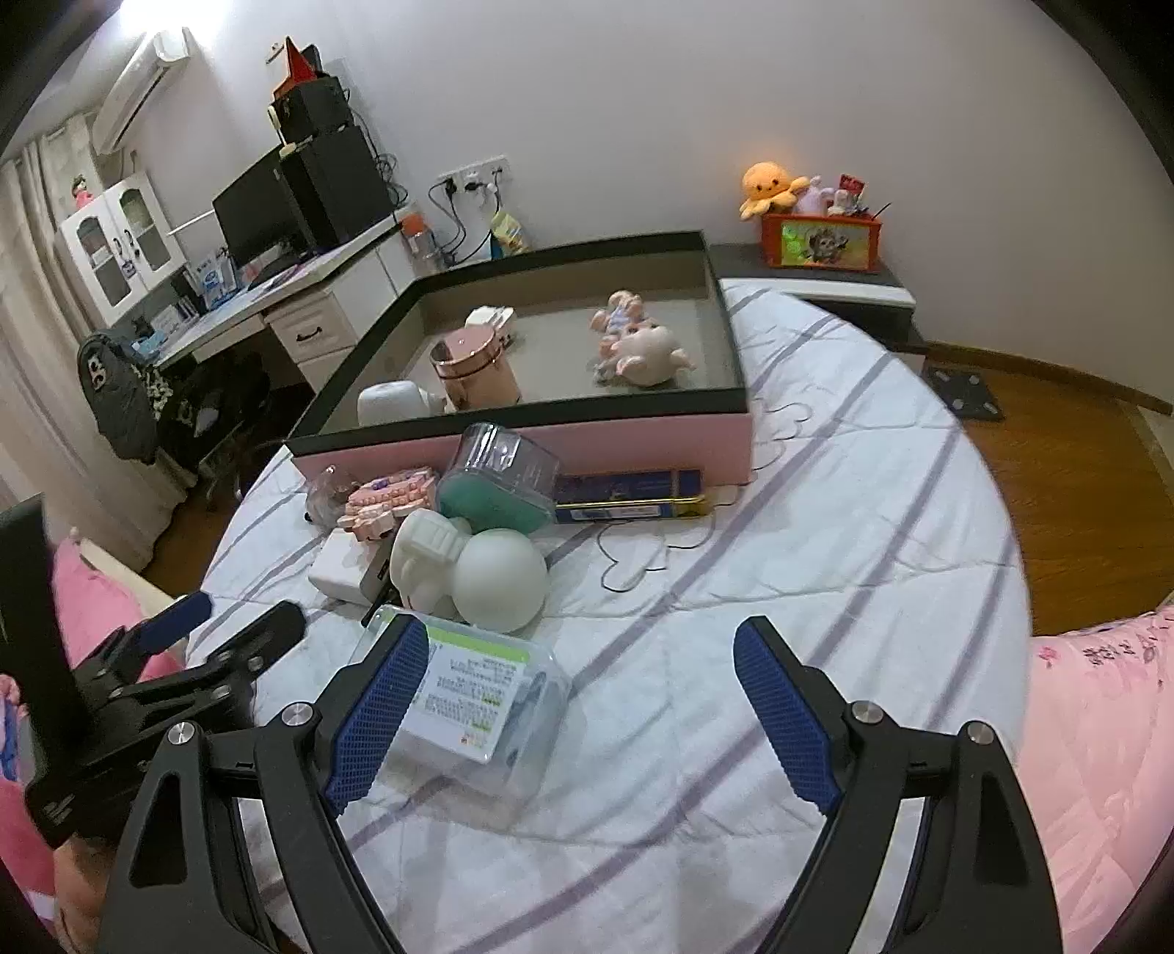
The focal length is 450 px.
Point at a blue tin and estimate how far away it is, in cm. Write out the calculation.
Location: (632, 496)
Edges: (629, 471), (632, 519)
Apparent size = √((632 − 629)² + (519 − 471)²) = 48 px
True size ≈ 2.3 cm
Depth = focal length × true size ÷ apparent size = 450 × 2.3 ÷ 48 = 21.6 cm
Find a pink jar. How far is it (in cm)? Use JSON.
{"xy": [478, 371], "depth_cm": 26.1}
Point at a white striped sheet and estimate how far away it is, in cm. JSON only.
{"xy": [808, 514], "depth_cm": 19.4}
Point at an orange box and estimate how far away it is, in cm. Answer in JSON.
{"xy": [819, 243], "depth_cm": 90.6}
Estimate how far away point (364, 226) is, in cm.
107.1
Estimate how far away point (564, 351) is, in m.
0.325
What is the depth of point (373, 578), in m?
0.213
